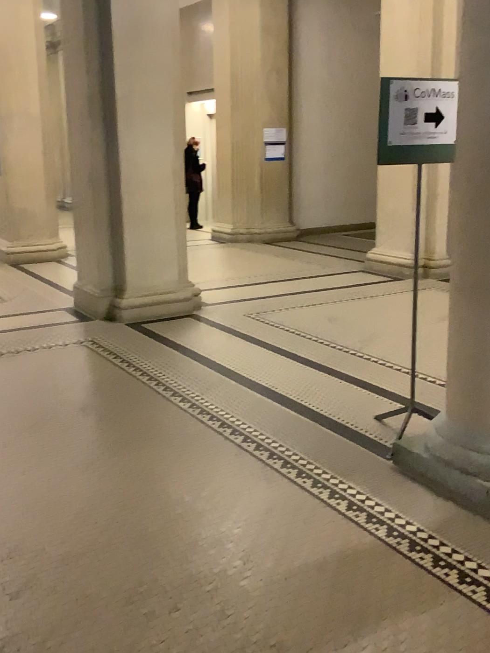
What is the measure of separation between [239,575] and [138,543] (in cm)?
45

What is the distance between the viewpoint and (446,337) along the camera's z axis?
3.32 meters

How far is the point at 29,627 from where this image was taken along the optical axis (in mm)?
2434

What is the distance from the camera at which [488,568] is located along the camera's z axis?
2.72 m

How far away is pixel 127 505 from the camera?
324 cm

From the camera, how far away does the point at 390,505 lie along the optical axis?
10.5ft

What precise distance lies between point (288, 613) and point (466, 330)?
144 cm

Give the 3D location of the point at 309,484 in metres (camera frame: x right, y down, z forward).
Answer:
(0.29, 0.71, 3.42)

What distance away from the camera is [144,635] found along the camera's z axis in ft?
7.87

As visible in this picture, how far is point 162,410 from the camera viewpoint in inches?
172

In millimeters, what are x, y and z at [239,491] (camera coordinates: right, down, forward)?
(-25, 732, 3358)

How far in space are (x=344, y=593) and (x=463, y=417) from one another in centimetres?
108

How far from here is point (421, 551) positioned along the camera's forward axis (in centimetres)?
285

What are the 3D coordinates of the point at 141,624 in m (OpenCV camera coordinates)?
(-0.33, 0.96, 2.45)

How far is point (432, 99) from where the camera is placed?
3506mm
